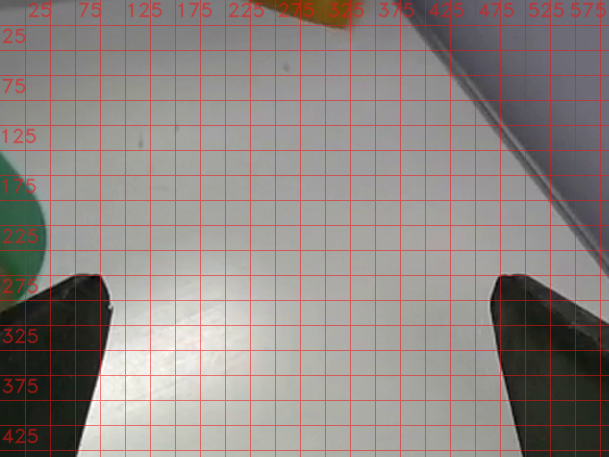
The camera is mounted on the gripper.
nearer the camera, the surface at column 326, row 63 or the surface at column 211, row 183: surface at column 211, row 183
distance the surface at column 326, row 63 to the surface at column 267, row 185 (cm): 22
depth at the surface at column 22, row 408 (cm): 11
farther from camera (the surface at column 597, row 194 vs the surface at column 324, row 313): surface at column 597, row 194
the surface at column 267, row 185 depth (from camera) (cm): 73
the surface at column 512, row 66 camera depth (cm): 94
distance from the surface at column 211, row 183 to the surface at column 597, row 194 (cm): 50
